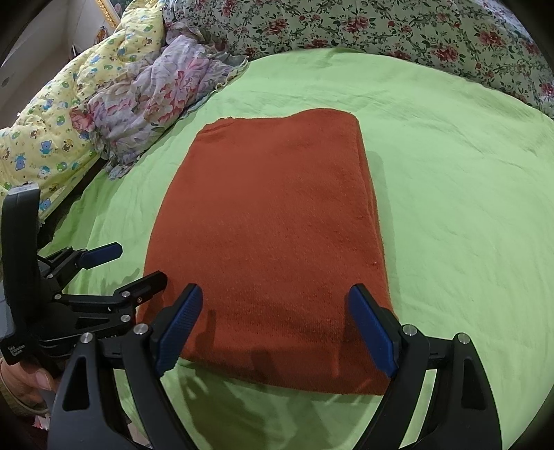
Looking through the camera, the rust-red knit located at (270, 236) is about 15.3 cm away.
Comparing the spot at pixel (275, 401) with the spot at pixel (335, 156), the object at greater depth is the spot at pixel (335, 156).
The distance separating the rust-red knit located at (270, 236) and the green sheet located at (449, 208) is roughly 17.8 cm.
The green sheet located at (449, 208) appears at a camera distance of 15.6 cm.
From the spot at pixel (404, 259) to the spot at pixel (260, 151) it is 17.0 cm.
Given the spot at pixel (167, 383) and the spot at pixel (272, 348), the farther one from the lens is the spot at pixel (167, 383).
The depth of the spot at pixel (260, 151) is 20.5 cm.
